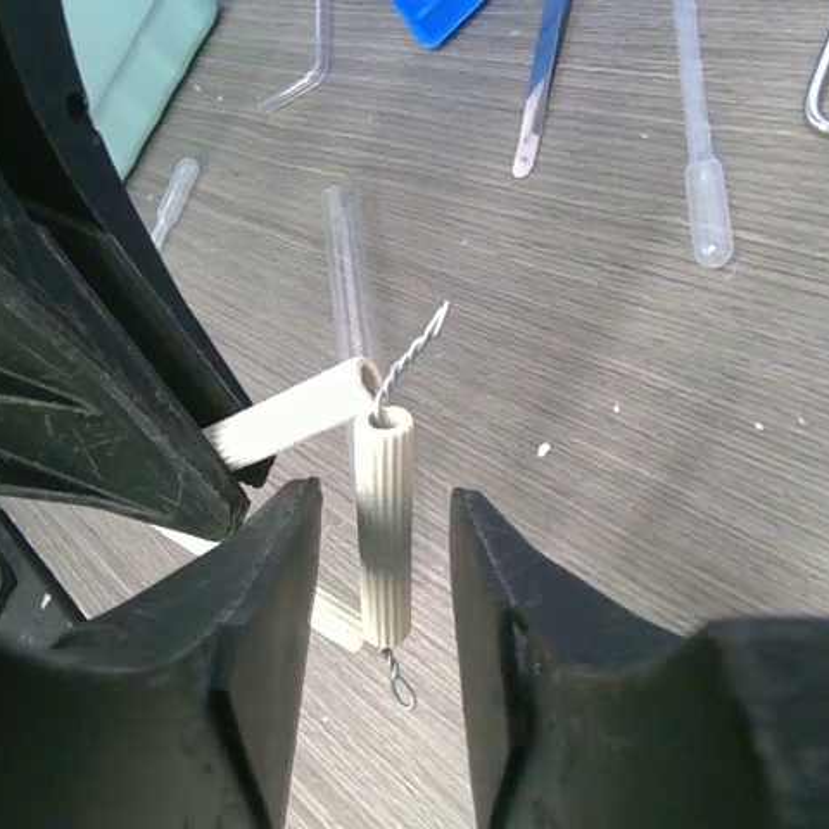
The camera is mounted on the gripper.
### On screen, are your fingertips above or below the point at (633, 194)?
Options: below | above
below

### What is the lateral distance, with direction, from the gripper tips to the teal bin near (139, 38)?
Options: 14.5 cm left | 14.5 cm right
14.5 cm left

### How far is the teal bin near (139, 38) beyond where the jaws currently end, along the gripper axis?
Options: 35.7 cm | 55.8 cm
35.7 cm

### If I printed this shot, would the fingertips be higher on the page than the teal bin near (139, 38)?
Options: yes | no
no

